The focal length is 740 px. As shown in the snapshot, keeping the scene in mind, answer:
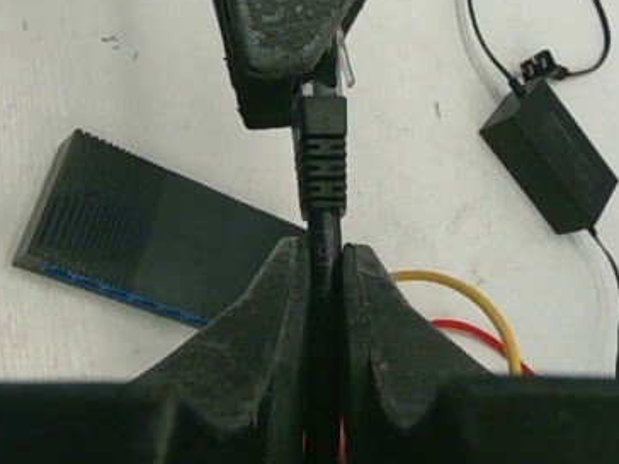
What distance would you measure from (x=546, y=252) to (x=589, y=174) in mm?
67

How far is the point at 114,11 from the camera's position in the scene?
1.330 ft

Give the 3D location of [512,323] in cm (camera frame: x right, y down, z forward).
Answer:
(14.2, 6.3, 51.6)

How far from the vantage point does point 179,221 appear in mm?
372

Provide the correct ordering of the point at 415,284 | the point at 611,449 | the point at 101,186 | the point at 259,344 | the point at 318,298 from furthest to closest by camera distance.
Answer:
the point at 415,284 > the point at 101,186 > the point at 318,298 > the point at 259,344 > the point at 611,449

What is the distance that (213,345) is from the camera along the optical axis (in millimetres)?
92

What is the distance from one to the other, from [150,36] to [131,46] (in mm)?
14

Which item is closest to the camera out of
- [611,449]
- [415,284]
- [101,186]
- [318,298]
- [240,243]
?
[611,449]

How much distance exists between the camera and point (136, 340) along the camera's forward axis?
0.375m

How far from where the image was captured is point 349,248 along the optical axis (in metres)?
0.137

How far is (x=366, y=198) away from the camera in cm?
47.1

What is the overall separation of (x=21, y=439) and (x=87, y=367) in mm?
344

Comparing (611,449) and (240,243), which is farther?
(240,243)

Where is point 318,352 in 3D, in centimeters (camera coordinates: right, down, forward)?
(0.2, 1.9, 11.9)

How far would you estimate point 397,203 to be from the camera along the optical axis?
485 mm

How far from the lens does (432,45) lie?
539mm

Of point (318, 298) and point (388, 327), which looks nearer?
point (388, 327)

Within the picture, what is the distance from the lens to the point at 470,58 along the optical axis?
1.830ft

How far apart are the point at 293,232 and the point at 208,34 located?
13.1cm

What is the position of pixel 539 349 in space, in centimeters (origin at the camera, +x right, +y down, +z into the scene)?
(16.4, 8.3, 52.6)

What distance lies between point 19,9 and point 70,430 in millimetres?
391

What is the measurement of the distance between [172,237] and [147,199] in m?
0.022

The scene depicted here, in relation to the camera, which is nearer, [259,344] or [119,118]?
[259,344]
